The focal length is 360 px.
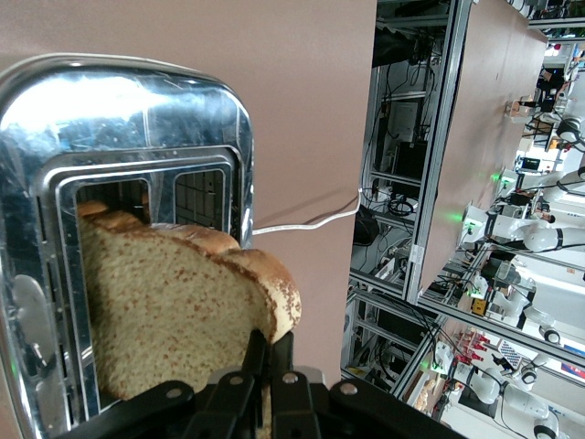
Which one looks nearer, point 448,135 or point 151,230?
point 151,230

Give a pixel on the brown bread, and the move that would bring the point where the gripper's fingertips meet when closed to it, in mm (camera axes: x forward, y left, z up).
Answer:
[175, 302], offset (3, 46, 21)

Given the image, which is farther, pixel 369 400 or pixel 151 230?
pixel 151 230

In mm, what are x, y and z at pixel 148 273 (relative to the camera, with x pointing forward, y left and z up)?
(168, 70, -25)

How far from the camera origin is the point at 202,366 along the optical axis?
6.63 inches

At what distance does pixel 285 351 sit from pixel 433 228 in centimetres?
140.2

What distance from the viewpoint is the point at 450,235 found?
169.4 centimetres

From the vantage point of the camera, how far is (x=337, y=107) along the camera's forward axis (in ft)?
2.051

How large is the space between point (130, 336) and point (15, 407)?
56 mm

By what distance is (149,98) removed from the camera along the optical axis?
16.9 cm

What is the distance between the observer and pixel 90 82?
0.484 feet

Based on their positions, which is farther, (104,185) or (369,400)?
(104,185)

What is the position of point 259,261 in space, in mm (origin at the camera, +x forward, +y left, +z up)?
(153, 15, -17)

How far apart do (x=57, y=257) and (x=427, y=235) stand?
1385mm

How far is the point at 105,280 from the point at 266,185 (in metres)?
0.370

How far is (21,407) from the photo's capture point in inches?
6.43

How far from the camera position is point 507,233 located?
1.803 m

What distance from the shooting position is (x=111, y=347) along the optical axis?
183 mm
